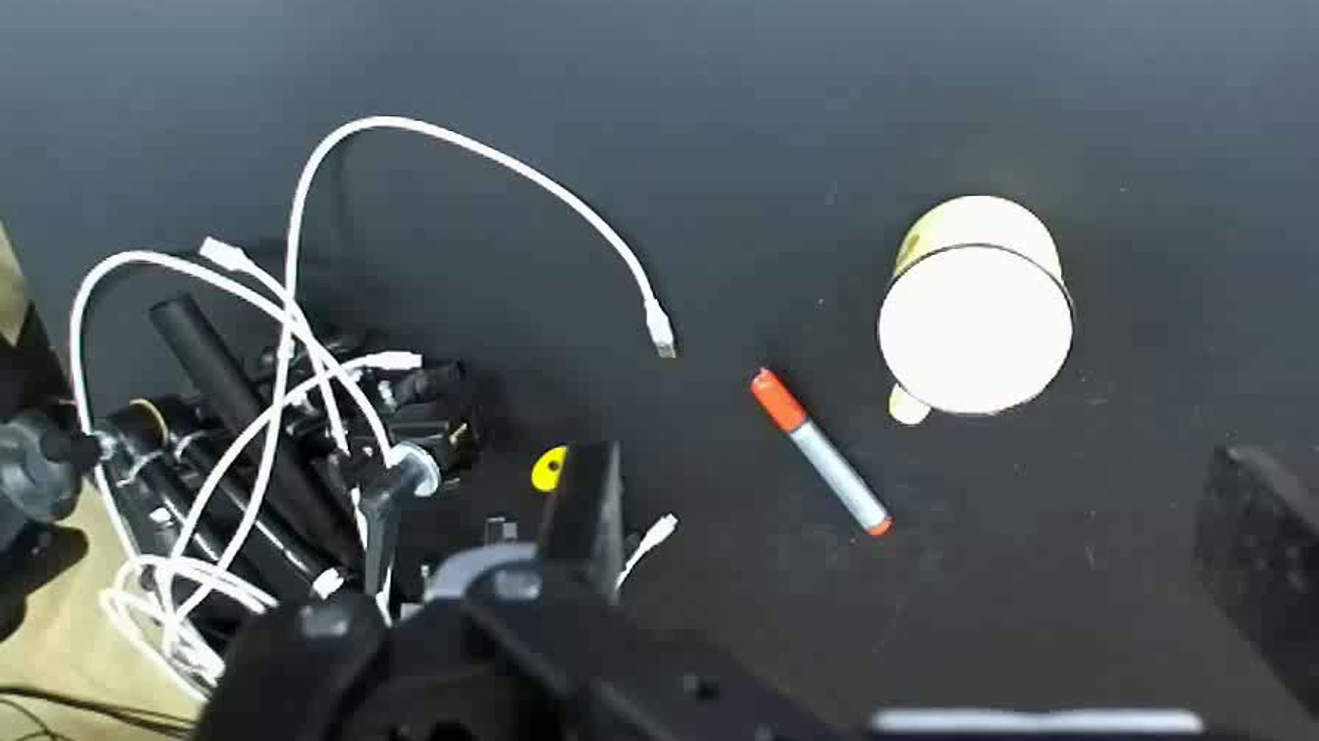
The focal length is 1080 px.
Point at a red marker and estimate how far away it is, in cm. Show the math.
Position in the image: (836, 467)
Edges: (755, 375), (885, 532)
Size in the image = √((885 − 755)² + (532 − 375)²) = 204 px
Physical size ≈ 13.5 cm
Depth = focal length × physical size ÷ size in the image = 1080 × 13.5 ÷ 204 = 71.5 cm
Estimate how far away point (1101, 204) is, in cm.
58.0
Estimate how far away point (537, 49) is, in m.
0.608
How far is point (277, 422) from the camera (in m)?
0.676
